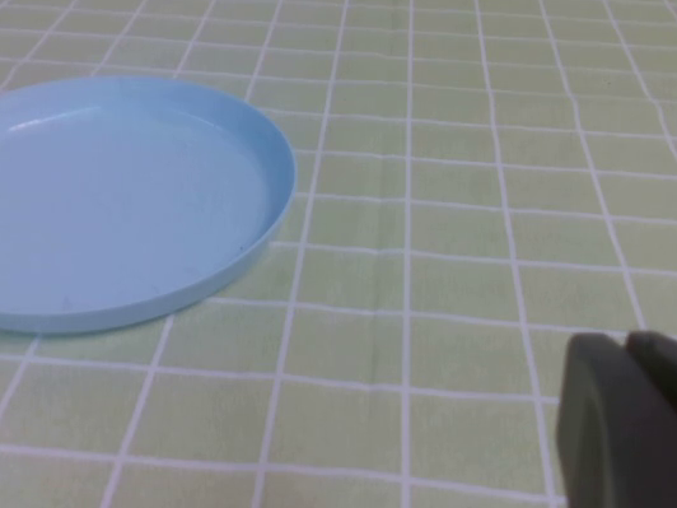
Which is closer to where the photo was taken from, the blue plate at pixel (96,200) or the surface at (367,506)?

the surface at (367,506)

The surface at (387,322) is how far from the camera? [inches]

13 in

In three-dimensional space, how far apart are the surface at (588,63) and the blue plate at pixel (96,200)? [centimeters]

33 cm

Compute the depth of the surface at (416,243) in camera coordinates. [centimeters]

36 cm

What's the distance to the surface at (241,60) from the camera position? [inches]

20 in

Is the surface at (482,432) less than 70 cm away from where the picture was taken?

yes

